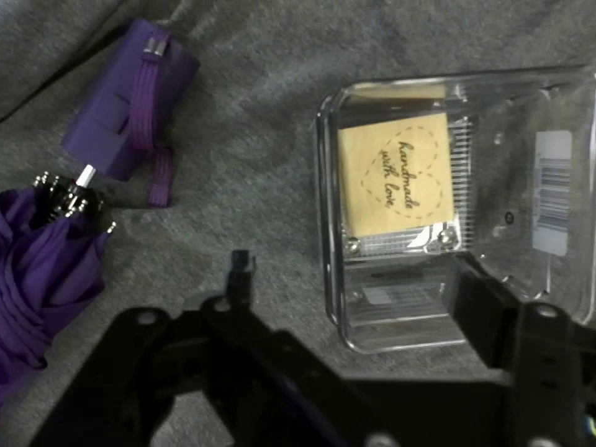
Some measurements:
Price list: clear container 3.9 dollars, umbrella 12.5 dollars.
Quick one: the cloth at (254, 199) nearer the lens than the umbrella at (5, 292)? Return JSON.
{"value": false}

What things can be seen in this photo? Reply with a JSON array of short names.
["purple umbrella", "clear plastic container", "tan square with printed writing", "white barcode label", "grey fabric", "black gripper"]

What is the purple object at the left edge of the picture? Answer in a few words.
A folded purple umbrella

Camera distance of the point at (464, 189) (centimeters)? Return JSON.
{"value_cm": 27.6}

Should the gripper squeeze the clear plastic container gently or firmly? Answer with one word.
Gently

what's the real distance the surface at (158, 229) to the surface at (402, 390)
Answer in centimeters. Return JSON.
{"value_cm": 20.2}

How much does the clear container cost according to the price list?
The clear container costs 3.9 dollars.

